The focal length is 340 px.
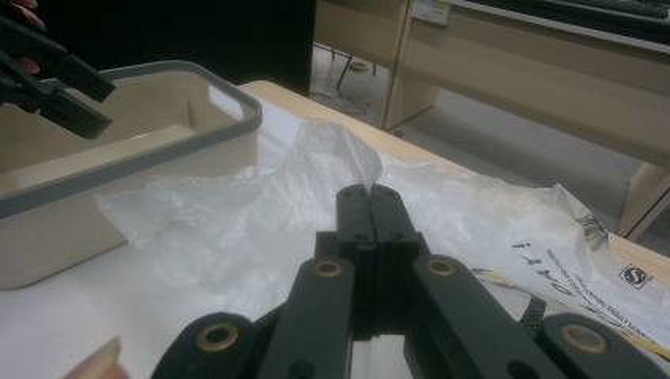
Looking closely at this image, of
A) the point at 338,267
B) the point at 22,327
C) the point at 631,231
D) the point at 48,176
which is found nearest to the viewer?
the point at 338,267

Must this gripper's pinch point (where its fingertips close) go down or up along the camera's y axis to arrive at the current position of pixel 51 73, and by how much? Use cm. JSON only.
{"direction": "up", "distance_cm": 10.5}

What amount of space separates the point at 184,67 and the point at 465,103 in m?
2.254

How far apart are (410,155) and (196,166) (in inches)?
12.03

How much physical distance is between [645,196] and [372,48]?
137.3 centimetres

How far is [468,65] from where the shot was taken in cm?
150.7

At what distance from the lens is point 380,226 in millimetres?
87

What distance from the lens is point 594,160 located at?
6.342 feet

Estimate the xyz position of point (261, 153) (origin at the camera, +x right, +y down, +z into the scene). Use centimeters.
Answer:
(-9.4, -4.6, 44.4)

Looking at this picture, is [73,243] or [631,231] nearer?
[73,243]

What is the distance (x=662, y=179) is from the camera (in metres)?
1.338

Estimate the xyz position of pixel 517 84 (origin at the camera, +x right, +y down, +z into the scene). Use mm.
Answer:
(758, -437, 1417)

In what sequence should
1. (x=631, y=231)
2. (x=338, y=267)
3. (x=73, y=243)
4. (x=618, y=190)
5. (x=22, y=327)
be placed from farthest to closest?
1. (x=618, y=190)
2. (x=631, y=231)
3. (x=73, y=243)
4. (x=22, y=327)
5. (x=338, y=267)

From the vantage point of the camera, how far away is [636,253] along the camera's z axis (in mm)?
387

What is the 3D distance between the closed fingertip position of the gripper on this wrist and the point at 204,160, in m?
0.248

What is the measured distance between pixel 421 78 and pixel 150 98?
146.9 centimetres

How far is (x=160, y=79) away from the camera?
0.434m

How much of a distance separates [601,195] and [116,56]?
207.8 cm

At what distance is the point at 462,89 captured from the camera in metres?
1.576

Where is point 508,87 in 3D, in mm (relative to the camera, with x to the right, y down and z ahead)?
(734, -433, 1447)

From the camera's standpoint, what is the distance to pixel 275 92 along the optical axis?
653 mm

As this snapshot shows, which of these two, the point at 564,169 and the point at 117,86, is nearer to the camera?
the point at 117,86

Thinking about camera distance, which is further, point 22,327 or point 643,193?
point 643,193

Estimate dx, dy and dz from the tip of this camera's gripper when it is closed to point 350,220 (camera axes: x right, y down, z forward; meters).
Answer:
(-0.005, 0.001, -0.022)

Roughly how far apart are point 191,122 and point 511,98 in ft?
4.591

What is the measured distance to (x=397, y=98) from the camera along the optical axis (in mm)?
1872

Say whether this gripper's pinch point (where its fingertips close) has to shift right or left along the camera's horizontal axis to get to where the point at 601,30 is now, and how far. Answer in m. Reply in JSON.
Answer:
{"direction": "right", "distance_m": 0.882}
